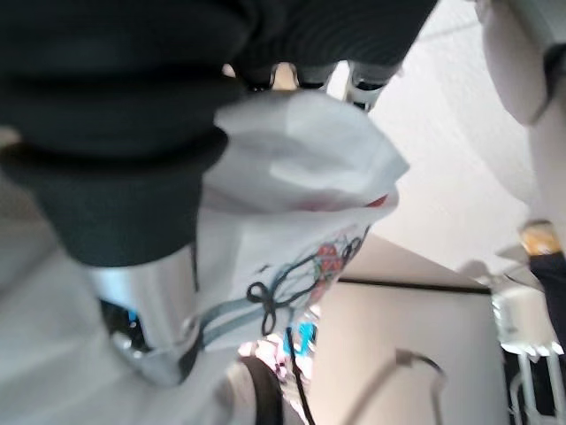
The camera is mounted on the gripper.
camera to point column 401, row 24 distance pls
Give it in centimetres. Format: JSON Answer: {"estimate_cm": 6.5}
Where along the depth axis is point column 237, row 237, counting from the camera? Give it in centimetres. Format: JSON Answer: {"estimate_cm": 10.9}
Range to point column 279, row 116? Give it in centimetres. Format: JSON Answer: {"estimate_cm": 10.6}
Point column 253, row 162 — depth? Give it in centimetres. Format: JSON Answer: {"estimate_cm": 10.8}
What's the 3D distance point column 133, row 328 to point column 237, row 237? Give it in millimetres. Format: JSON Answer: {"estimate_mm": 47}
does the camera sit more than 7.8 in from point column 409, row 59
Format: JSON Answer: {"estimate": true}
